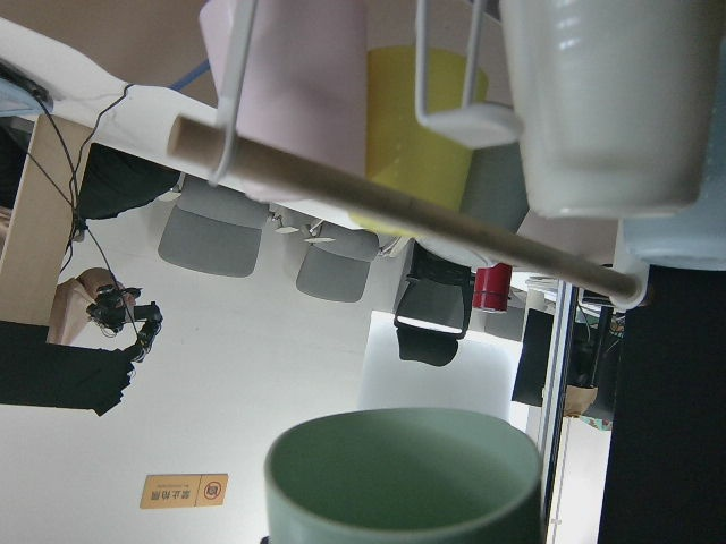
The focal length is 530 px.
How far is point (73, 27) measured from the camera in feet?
1.444

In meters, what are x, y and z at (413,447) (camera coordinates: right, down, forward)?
(0.018, 0.061, 0.186)

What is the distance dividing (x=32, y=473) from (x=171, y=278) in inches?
38.20

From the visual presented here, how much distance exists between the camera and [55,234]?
100.2 centimetres

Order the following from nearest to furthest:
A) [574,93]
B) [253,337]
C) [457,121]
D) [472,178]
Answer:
[457,121]
[574,93]
[472,178]
[253,337]

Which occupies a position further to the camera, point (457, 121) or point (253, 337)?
point (253, 337)

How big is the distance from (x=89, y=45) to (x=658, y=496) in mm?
1070

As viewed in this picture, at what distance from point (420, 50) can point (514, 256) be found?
98mm

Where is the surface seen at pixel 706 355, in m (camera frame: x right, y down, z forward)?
(0.591, 0.139, 0.907)

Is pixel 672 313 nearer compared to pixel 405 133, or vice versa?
pixel 405 133

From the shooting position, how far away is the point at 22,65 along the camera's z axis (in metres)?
0.782

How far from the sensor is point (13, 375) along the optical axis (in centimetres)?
95.5

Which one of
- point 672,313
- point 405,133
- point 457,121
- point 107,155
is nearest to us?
point 457,121

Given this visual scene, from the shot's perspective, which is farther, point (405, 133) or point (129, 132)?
point (129, 132)

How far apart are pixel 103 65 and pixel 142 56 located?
55mm

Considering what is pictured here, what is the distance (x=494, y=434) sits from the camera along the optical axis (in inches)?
6.80

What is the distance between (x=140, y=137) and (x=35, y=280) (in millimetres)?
336

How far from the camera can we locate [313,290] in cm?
275.2

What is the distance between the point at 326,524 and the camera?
134mm

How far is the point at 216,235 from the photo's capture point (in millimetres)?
2418

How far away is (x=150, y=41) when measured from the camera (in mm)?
443

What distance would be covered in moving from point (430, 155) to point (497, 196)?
5.9 centimetres

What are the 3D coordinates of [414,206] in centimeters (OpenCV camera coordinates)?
(1.9, -2.5, 19.5)
